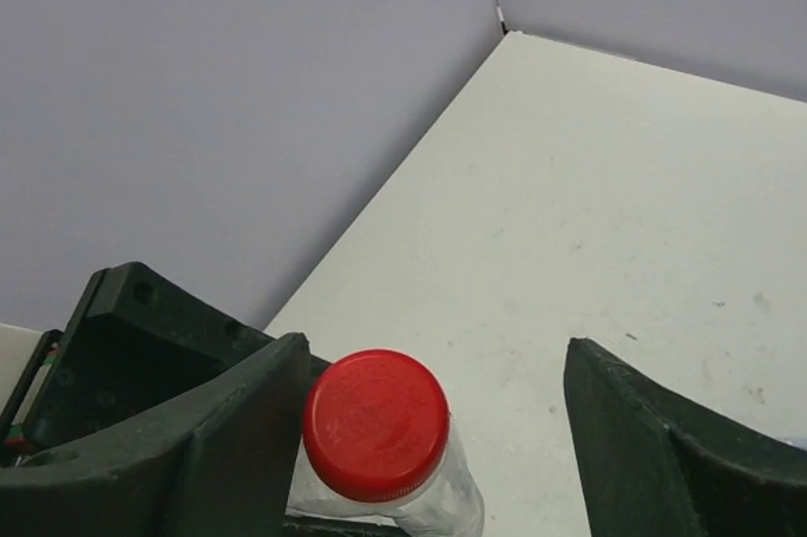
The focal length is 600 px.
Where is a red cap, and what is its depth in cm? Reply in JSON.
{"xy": [375, 408], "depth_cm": 12.7}
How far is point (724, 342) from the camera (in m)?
0.582
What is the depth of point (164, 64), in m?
0.545
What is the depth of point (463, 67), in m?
0.877
